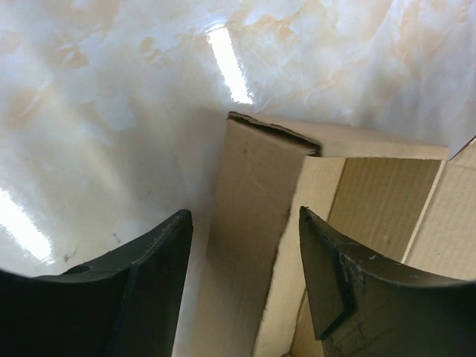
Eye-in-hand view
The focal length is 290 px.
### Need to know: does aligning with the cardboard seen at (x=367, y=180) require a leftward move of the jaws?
no

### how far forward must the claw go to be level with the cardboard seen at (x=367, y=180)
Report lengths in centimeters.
I'd say 2.3 cm.

